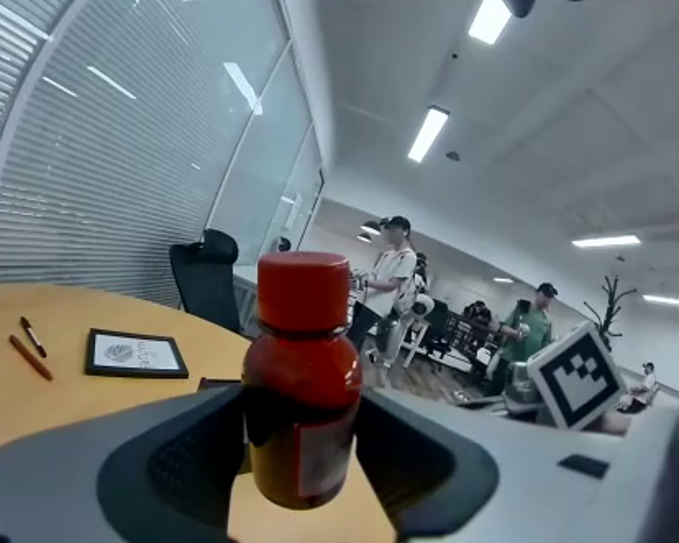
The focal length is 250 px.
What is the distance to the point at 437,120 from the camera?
238.3 cm

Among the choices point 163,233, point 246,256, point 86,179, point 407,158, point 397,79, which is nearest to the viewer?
point 86,179

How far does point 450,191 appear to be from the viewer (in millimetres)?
4182

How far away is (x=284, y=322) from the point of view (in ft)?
0.233

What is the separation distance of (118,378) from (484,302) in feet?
18.947

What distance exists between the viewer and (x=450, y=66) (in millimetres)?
2260

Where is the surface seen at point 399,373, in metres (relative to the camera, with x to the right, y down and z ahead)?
(0.844, 1.388, 3.284)

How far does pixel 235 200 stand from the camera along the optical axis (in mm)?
1546

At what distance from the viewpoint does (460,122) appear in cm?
299.1

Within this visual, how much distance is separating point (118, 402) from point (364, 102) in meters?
4.072

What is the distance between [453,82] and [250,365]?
3.572 meters

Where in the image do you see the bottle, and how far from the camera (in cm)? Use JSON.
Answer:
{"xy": [299, 376], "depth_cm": 7.1}

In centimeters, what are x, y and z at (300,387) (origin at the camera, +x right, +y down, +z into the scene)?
(-1.1, 3.5, 7.0)

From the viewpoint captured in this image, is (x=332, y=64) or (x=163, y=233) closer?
(x=163, y=233)

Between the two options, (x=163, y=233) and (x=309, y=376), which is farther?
(x=163, y=233)

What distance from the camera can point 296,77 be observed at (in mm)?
1631

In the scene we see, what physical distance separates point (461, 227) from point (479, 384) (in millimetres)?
2709

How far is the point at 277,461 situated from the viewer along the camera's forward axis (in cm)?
7.8
